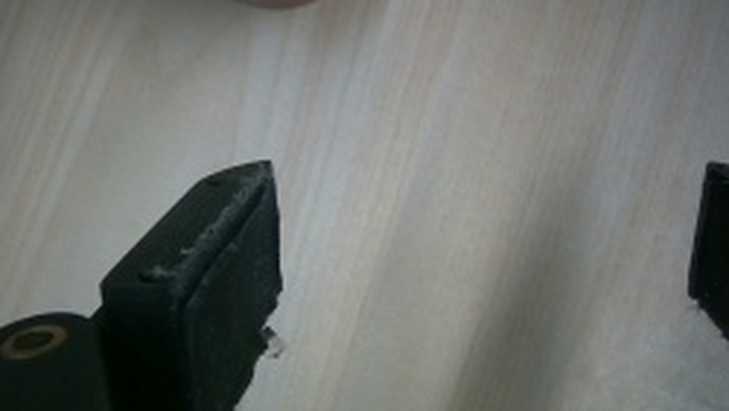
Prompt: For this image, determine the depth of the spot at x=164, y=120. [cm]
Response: Approximately 15.2 cm

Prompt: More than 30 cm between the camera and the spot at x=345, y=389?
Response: No

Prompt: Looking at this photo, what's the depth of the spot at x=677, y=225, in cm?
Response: Approximately 13.2 cm

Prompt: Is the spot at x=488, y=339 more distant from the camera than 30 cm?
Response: No

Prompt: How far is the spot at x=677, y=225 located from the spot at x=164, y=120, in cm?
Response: Approximately 11.9 cm

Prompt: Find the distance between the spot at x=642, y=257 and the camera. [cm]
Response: Approximately 13.3 cm

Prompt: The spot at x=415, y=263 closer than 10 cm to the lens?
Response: No

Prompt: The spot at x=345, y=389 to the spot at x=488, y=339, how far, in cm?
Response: Approximately 3.3 cm

